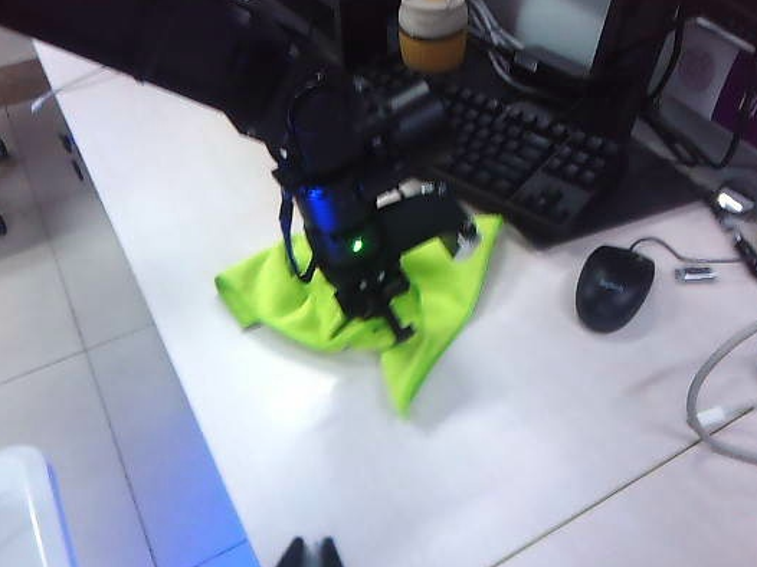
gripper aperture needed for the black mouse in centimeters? The black mouse: about 6.1 centimetres.
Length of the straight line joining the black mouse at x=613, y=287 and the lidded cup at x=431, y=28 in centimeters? Around 40.2 centimetres, point to point.
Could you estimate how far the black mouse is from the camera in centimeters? Roughly 59.1 centimetres.
